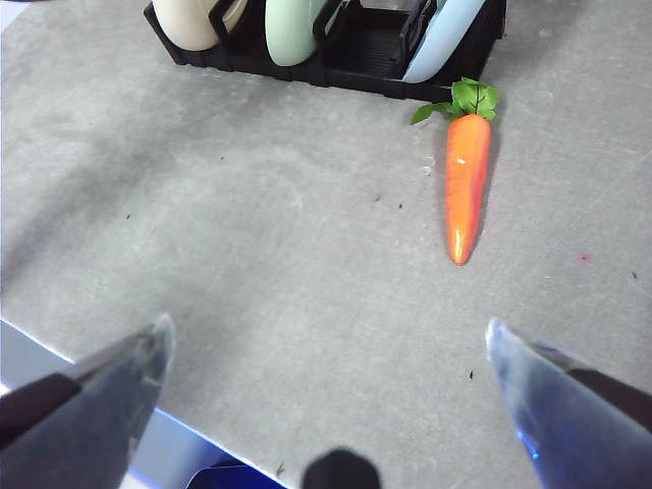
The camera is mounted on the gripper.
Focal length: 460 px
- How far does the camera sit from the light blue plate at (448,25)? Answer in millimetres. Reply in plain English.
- Around 361 mm.
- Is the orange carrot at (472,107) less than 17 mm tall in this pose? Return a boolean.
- false
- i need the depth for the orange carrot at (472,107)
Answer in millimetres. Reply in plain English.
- The camera is 435 mm from the orange carrot at (472,107).
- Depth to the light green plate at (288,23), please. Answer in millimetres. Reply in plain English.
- Looks like 434 mm.
